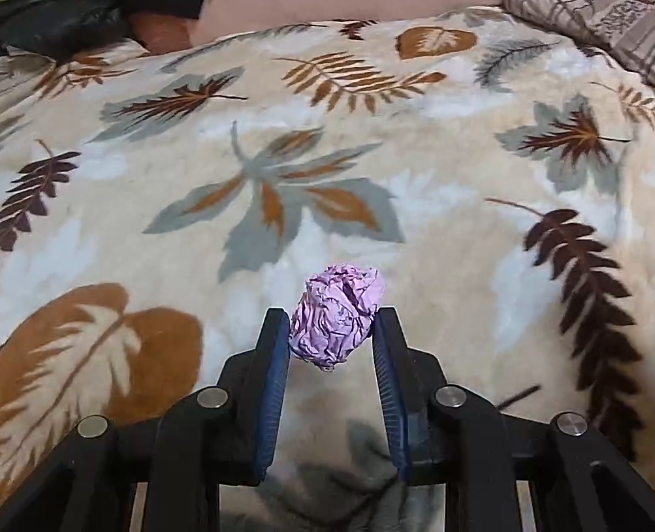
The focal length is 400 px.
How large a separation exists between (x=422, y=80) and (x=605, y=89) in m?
0.23

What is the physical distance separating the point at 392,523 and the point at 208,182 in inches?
8.87

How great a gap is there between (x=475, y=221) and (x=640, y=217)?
0.14 metres

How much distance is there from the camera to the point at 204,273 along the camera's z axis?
0.675 feet

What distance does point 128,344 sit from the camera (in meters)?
0.17

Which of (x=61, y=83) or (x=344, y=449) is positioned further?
(x=61, y=83)

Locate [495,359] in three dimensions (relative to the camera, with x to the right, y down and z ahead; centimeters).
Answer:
(7.5, 4.4, 16.6)

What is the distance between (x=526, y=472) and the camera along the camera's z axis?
68 millimetres

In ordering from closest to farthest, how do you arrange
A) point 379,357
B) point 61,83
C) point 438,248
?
point 379,357
point 438,248
point 61,83

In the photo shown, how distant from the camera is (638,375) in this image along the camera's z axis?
149 millimetres

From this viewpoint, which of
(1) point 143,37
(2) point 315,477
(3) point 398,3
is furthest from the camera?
(3) point 398,3

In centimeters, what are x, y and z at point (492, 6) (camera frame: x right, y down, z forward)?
(31.2, -47.4, 58.8)

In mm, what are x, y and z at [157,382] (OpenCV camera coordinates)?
(-74, 53, 160)

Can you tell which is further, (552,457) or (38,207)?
(38,207)

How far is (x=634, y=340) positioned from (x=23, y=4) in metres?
0.71

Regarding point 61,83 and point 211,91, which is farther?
point 61,83

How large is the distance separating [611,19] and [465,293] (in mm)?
601

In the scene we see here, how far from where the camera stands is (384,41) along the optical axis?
447mm

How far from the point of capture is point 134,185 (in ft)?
0.84

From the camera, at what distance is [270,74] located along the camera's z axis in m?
0.38

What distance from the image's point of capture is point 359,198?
0.25 meters

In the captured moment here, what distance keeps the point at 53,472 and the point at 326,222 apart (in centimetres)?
19.6

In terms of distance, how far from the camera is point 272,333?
0.11m
